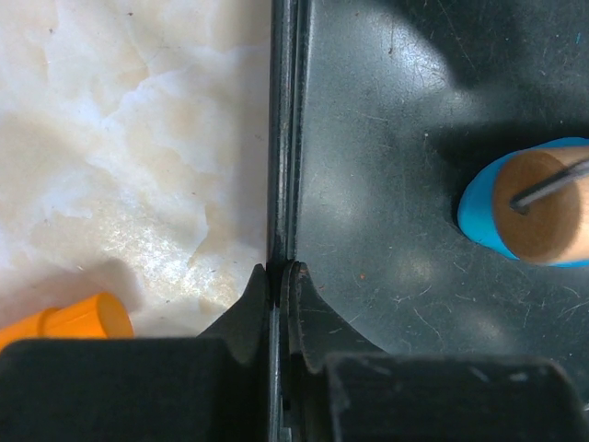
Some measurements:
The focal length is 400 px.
<question>Of the surface at (588,165) and the surface at (456,171), which has the smaller depth? Reply in plain English.</question>
<answer>The nearer to the camera, of the surface at (588,165) and the surface at (456,171), is the surface at (588,165).</answer>
<question>Please determine how far apart the surface at (415,70) and the surface at (588,165) are. Reply in plain English.</question>
<answer>The direct distance between the surface at (415,70) and the surface at (588,165) works out to 2.5 in.</answer>
<question>Give me the depth of the surface at (415,70). Reply in plain English.</question>
<answer>The surface at (415,70) is at a depth of 5.8 in.</answer>
<question>I need the actual distance from the surface at (456,171) to the surface at (545,112), not the on-screen one. Reply in plain English.</question>
<answer>Straight-line distance, the surface at (456,171) to the surface at (545,112): 1.7 in.</answer>
<question>How much distance separates the camera from the surface at (428,249)? Reply in plain English.</question>
<answer>The surface at (428,249) lies at roughly 7.0 in from the camera.</answer>
